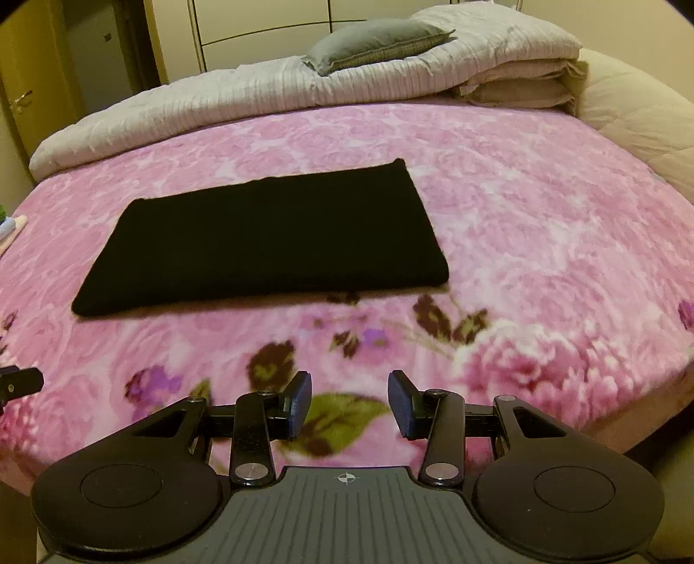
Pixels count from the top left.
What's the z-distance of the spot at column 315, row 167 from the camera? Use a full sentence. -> From where the picture was taken, the spot at column 315, row 167 is about 50.7 cm away.
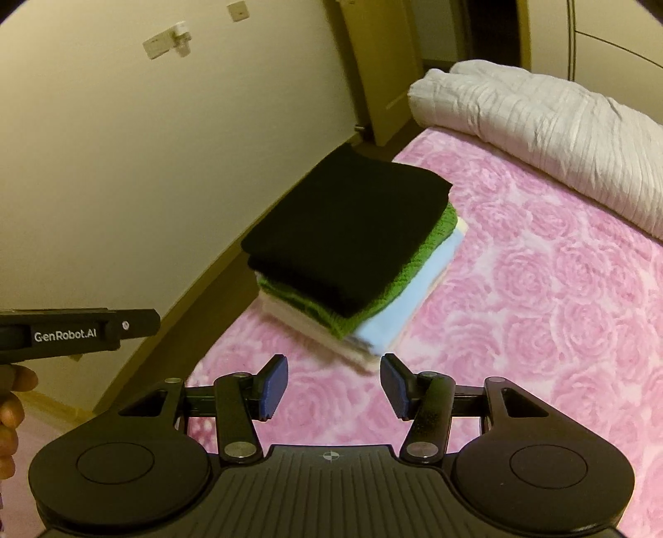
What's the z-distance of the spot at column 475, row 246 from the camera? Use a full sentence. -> From where the picture was taken, the spot at column 475, row 246 is about 52.4 cm away.
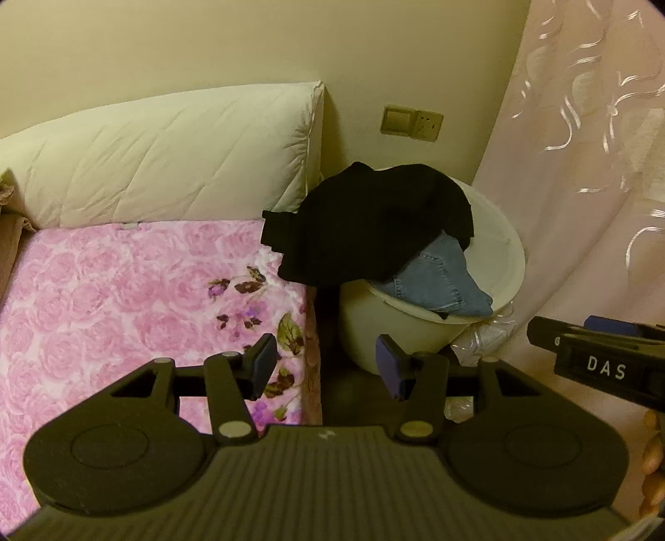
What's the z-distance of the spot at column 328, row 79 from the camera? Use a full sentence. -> From where the picture was taken, the spot at column 328, row 79 is about 71.6 cm away.
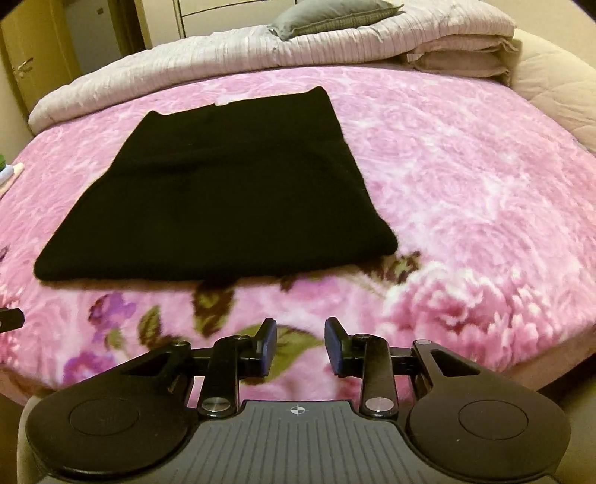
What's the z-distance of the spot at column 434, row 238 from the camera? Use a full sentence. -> From where the picture was taken, the spot at column 434, row 238 is about 25.1 cm away.
